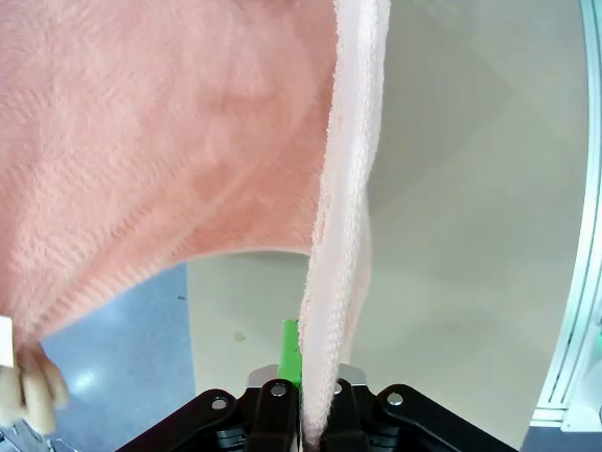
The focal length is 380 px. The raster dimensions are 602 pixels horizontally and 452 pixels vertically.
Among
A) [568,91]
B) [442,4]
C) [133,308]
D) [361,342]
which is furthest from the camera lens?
[133,308]

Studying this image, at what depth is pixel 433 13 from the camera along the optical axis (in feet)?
1.421

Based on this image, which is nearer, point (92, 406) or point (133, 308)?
point (133, 308)

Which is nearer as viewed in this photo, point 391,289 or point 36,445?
point 391,289

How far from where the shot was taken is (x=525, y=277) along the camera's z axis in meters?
0.445

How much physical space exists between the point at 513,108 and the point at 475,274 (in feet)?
0.744

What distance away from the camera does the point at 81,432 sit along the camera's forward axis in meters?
2.387

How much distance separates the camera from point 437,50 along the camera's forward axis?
0.441 meters

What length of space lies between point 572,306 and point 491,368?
0.757 ft

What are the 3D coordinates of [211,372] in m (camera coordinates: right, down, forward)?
(-0.164, 0.266, 0.644)

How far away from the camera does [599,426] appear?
52.3 centimetres

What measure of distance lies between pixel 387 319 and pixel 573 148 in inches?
13.92

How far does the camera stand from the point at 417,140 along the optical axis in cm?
47.0

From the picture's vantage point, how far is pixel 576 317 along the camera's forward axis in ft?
1.787

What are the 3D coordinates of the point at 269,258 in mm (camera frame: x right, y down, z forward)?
(-48, 49, 568)

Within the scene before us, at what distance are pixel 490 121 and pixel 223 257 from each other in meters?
0.442

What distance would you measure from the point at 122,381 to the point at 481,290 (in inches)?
89.32

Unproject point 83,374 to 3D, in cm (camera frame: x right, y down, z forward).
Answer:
(-152.5, 101.7, 219.7)

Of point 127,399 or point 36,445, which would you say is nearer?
point 127,399

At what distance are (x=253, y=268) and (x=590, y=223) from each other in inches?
22.80

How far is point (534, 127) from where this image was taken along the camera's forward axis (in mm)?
414

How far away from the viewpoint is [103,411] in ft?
7.219

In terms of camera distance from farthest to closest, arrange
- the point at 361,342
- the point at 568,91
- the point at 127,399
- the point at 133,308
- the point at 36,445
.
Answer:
the point at 36,445 > the point at 127,399 > the point at 133,308 > the point at 361,342 > the point at 568,91
